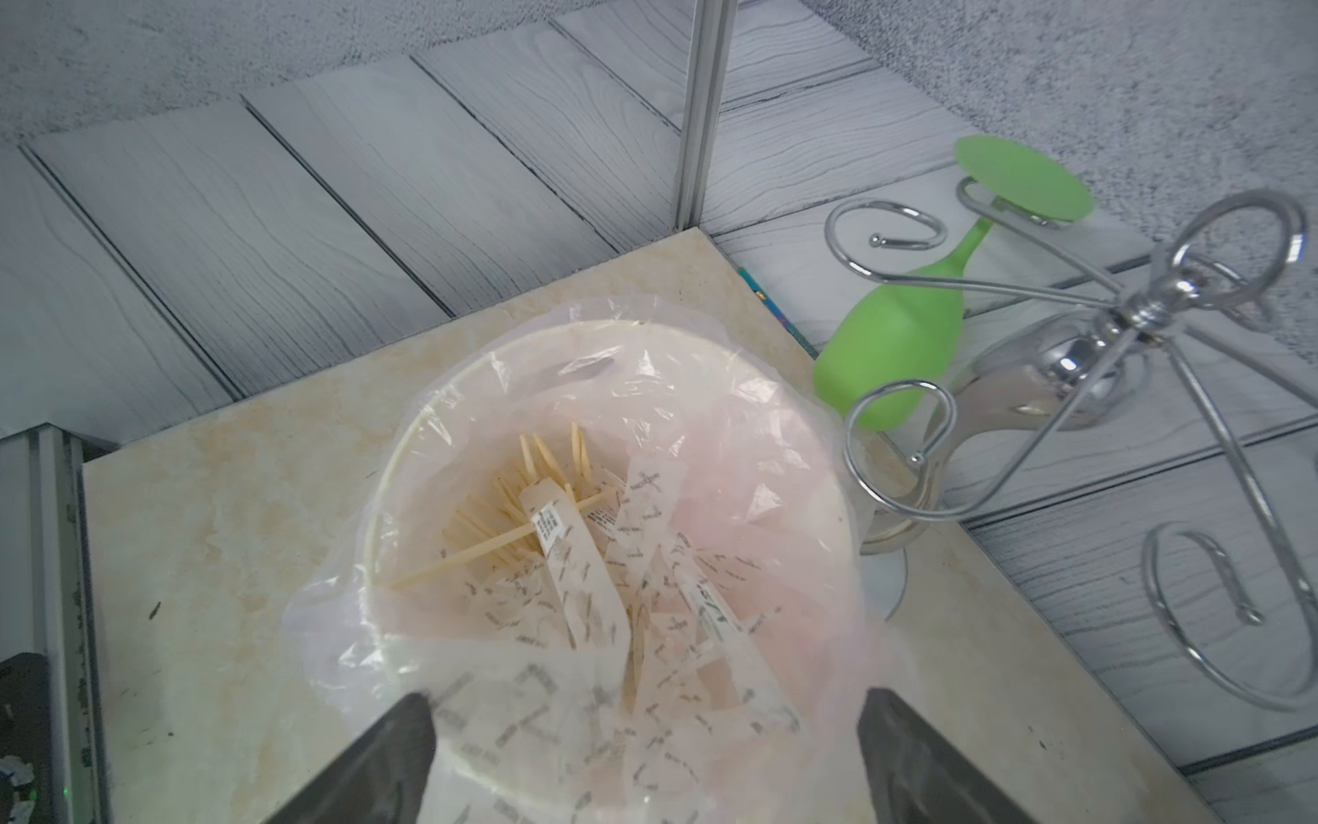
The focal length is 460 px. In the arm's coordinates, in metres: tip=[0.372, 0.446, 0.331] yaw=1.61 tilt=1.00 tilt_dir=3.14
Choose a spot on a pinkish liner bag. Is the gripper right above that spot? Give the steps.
Pinkish liner bag: at (784, 457)
Going straight down, the gripper lands at: (638, 715)
Gap right in the picture ≈ 0.064 m
Gap up in the picture ≈ 0.097 m
Picture right, in the arm's axes = (cos(yaw), sin(yaw)) = (cos(1.61), sin(1.61)) = (-0.039, 0.999)
Picture up, in the arm's axes = (-sin(yaw), cos(yaw)) = (-0.999, -0.039)
Move = gap right · picture right + gap up · picture up = 0.064 · (-0.039, 0.999) + 0.097 · (-0.999, -0.039) = (-0.099, 0.060) m
New position = tip + move = (0.372, 0.446) + (-0.099, 0.060) = (0.273, 0.506) m
Length of the move = √((-0.099)² + 0.060²) = 0.116 m
Lined up (within 0.02 m)? 0.116 ≥ 0.02, so no
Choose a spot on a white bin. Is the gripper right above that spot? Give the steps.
White bin: at (399, 485)
Going straight down, the gripper lands at: (638, 715)
Gap right in the picture ≈ -0.097 m
Gap up in the picture ≈ 0.072 m
Picture right, in the arm's axes = (cos(yaw), sin(yaw)) = (cos(1.61), sin(1.61)) = (-0.039, 0.999)
Picture up, in the arm's axes = (-sin(yaw), cos(yaw)) = (-0.999, -0.039)
Move = gap right · picture right + gap up · picture up = -0.097 · (-0.039, 0.999) + 0.072 · (-0.999, -0.039) = (-0.068, -0.100) m
New position = tip + move = (0.372, 0.446) + (-0.068, -0.100) = (0.304, 0.346) m
Length of the move = √((-0.068)² + (-0.100)²) = 0.121 m
Lined up (within 0.02 m)? 0.121 ≥ 0.02, so no
